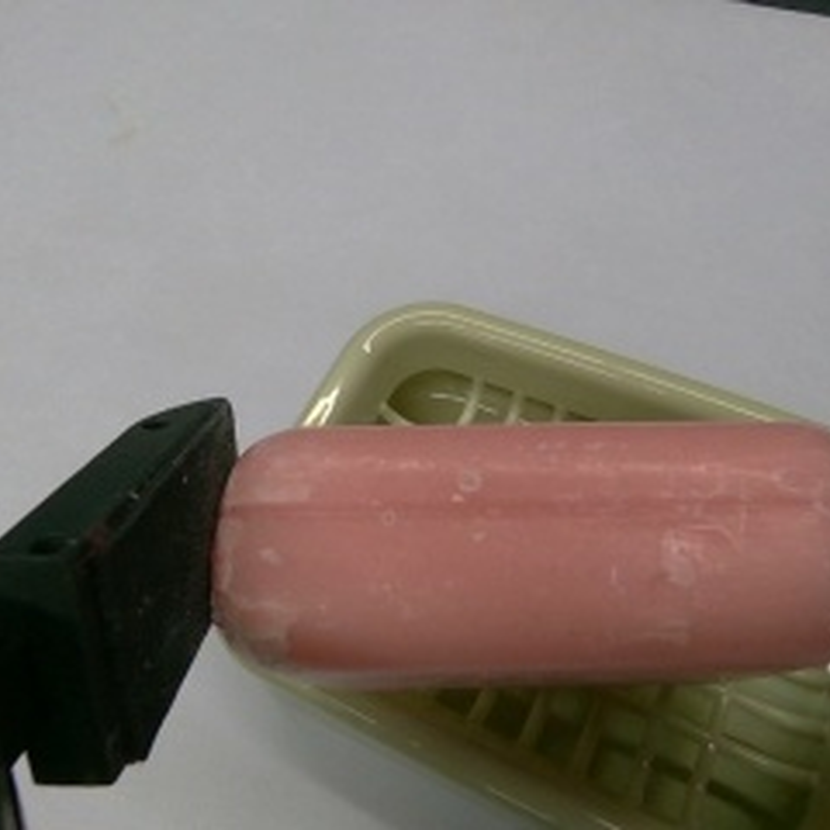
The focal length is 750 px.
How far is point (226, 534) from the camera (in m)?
0.084
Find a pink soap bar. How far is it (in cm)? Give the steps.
Pixel: (565, 551)
Edges: (551, 428), (554, 680)
Span in the image = √((554 - 551)² + (680 - 428)²) = 252 px
Actual span ≈ 2.8 cm
Distance = focal length · actual span / span in the image = 750 · 2.8 / 252 = 8.3 cm
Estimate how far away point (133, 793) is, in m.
0.151
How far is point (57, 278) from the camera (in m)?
0.223
